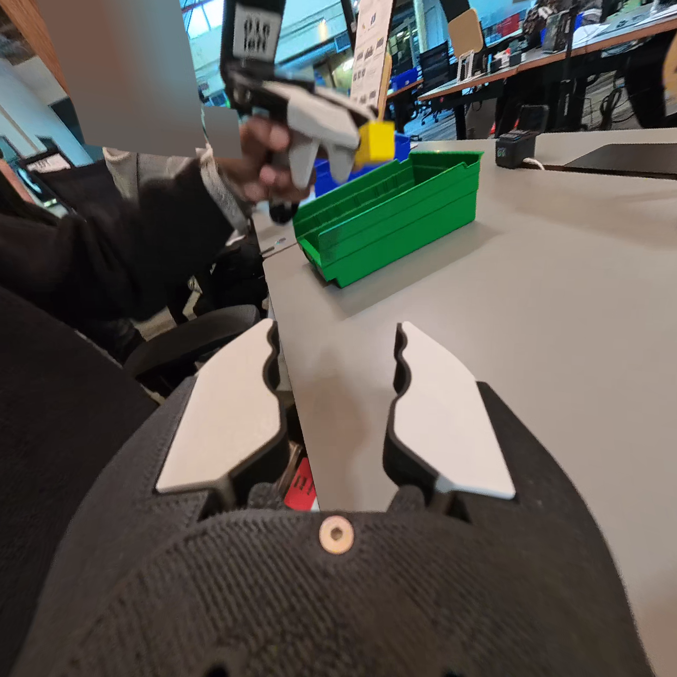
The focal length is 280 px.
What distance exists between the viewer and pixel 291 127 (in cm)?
20.6

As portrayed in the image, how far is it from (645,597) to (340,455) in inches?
7.64

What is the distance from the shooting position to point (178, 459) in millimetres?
67

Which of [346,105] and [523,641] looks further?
[346,105]

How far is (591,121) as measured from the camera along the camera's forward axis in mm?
2385

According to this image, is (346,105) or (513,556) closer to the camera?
(513,556)

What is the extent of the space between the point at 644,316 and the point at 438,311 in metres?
0.181

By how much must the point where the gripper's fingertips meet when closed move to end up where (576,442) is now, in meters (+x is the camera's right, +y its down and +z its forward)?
(0.170, 0.081, 0.057)

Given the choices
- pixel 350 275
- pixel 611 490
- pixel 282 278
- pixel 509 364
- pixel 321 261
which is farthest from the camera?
pixel 282 278

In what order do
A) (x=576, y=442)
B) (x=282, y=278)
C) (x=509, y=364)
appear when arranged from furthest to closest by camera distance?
(x=282, y=278) → (x=509, y=364) → (x=576, y=442)

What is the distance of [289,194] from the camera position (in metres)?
0.282

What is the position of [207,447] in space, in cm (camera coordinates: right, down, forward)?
(-3.2, 2.7, 6.9)

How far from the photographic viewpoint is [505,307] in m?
0.321

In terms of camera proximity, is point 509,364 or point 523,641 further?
point 509,364

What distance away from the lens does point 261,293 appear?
3.765 ft

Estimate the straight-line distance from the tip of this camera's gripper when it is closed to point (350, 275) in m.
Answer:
0.340

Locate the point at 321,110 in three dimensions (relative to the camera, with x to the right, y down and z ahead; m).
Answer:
(-0.012, -0.156, 0.195)

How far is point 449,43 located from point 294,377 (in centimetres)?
644.5

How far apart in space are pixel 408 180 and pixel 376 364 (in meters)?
0.479

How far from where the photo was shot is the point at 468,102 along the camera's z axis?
226.3cm

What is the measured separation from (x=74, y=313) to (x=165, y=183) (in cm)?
20.3

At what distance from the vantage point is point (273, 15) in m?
0.232

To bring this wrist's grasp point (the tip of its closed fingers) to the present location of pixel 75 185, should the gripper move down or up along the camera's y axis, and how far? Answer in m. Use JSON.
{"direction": "up", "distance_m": 0.484}

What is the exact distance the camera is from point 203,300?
3.737 ft

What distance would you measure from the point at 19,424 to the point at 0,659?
128mm

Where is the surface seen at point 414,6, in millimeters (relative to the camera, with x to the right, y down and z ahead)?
(1280, -5591, 4784)

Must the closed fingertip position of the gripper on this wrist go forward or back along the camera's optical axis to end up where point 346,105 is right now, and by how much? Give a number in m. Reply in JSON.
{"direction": "forward", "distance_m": 0.075}
